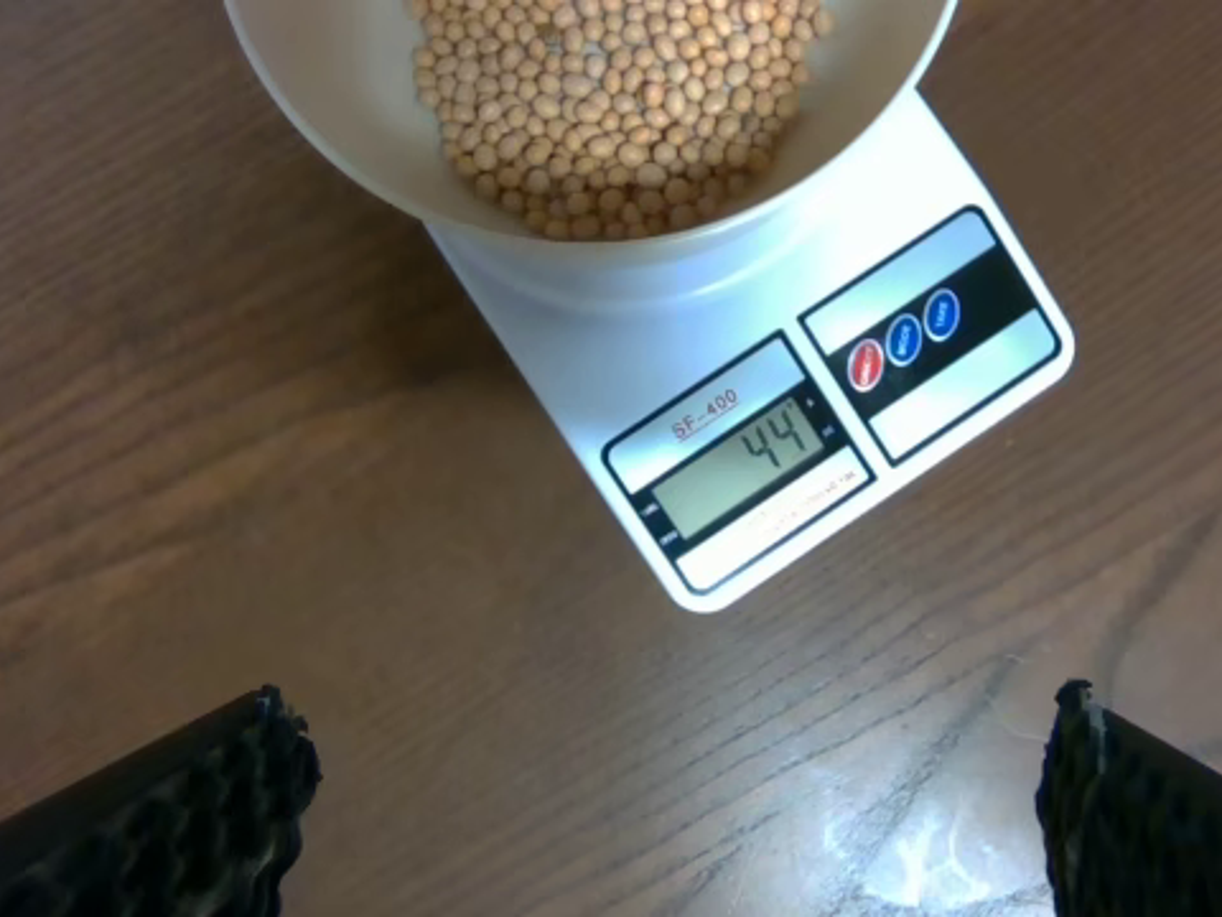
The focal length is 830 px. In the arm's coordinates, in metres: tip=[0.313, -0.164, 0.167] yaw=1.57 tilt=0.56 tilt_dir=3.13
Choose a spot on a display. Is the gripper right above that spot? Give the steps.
Display: pixel (765, 449)
Where the gripper would land: (674, 621)
Gap right in the picture ≈ 0.027 m
Gap up in the picture ≈ 0.054 m
Picture right, in the arm's axes = (cos(yaw), sin(yaw)) = (cos(1.57), sin(1.57)) = (0.001, 1.000)
Picture up, in the arm's axes = (-sin(yaw), cos(yaw)) = (-1.000, 0.001)
Move = gap right × picture right + gap up × picture up = 0.027 × (0.001, 1.000) + 0.054 × (-1.000, 0.001) = (-0.054, 0.027) m
Target = tip + move = (0.313, -0.164) + (-0.054, 0.027) = (0.259, -0.137) m
Distance to move = √((-0.054)² + 0.027²) = 0.060 m
Lined up (within 0.02 m)? 0.060 ≥ 0.02, so no
